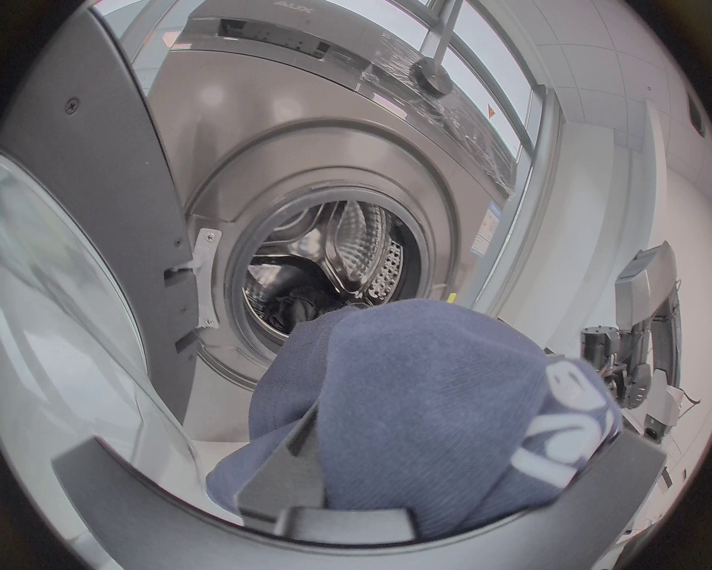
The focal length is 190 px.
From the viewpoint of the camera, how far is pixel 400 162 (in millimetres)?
215

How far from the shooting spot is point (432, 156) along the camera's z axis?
0.22 meters

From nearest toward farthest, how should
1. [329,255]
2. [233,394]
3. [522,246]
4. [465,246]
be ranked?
1. [233,394]
2. [465,246]
3. [329,255]
4. [522,246]

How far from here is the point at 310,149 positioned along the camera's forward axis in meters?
0.17

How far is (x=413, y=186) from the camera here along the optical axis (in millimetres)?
239

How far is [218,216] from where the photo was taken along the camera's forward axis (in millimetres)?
170

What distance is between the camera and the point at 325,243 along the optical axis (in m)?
0.52

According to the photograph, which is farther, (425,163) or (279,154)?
(425,163)

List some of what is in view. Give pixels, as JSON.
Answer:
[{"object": "cloth", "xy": [437, 408]}]

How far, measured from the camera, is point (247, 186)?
168mm

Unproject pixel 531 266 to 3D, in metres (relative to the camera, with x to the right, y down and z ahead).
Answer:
(2.029, -0.200, 1.728)

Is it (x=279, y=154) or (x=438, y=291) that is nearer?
(x=279, y=154)

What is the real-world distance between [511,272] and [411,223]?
205.7cm

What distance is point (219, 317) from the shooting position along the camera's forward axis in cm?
21.8

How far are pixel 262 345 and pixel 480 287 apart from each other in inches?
82.15

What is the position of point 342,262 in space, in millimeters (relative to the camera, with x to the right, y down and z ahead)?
(-39, -65, 588)

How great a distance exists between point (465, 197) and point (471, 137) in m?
0.10

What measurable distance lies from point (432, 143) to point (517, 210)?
6.761ft
